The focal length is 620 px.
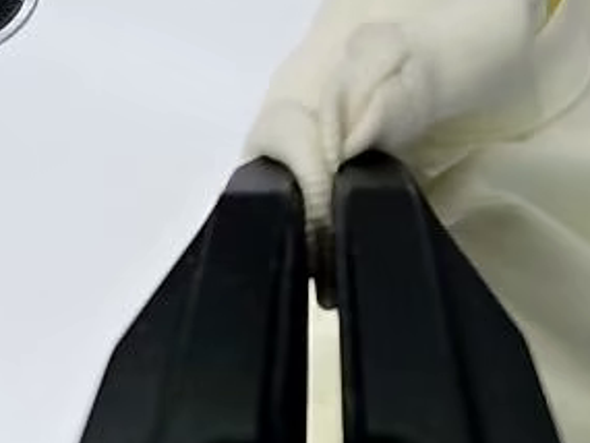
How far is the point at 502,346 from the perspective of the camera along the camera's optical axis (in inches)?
2.41

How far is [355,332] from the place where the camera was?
0.206ft

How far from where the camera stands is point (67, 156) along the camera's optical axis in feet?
0.871

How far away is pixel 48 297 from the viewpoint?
24.0 cm

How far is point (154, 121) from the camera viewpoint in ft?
0.865

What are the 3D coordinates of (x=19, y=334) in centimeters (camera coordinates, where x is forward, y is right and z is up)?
(23.7, -9.4, -3.8)

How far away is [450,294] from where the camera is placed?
64 millimetres

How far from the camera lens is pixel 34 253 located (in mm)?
250

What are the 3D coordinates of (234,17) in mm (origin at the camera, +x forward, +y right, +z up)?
(280, -27, 92)

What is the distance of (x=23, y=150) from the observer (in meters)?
0.272

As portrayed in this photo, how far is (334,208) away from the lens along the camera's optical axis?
76 millimetres

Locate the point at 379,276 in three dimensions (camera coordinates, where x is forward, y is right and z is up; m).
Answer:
(0.066, 0.009, -0.006)
